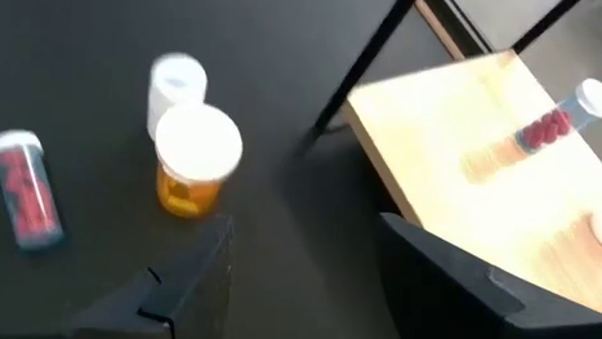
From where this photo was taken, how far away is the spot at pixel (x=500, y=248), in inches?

Roughly 11.0 in from the viewpoint.

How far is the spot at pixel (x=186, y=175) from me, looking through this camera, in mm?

I'd estimate 206 mm.

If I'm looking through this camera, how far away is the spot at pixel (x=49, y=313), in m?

0.215 m, roughly.

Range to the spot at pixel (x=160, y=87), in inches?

Somewhere near 9.1 in.

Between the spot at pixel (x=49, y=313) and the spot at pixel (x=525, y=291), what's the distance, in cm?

They're about 23.2 cm apart.

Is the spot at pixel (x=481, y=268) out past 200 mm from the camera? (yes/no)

no

